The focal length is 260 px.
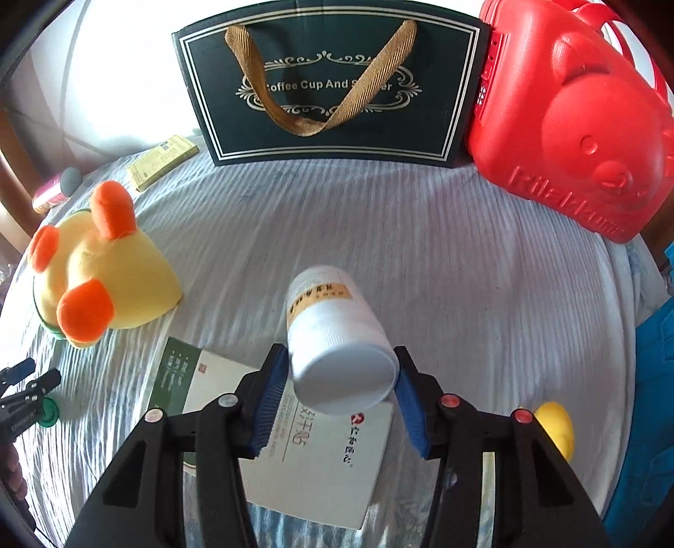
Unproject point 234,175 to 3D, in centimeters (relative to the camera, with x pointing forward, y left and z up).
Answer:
(24.8, 11.1, 11.8)

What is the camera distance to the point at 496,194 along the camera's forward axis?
0.230 m

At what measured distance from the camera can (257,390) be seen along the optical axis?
0.265ft

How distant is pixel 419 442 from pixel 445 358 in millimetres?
102

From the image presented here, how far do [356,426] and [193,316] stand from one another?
0.140 meters

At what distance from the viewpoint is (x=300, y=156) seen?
248mm

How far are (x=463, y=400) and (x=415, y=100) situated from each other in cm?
23.1

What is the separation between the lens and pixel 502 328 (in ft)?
0.539

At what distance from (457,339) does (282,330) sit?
0.392ft

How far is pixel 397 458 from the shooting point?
129 mm

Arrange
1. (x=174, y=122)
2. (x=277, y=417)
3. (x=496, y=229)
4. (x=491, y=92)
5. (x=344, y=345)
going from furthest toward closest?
(x=174, y=122)
(x=496, y=229)
(x=491, y=92)
(x=277, y=417)
(x=344, y=345)

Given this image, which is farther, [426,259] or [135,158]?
[135,158]

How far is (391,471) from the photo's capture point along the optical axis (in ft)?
0.410

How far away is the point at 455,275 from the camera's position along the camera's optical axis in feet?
0.608

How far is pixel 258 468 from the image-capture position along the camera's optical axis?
0.330 ft

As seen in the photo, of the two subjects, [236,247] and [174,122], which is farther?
[174,122]

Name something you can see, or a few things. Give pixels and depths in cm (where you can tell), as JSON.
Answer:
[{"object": "red bear-shaped case", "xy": [568, 113]}, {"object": "white pill bottle", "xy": [337, 337], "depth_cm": 9.1}, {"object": "dark gift bag", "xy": [332, 80], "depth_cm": 16.9}]

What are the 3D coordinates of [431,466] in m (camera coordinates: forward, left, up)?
(0.124, -0.059, -0.112)
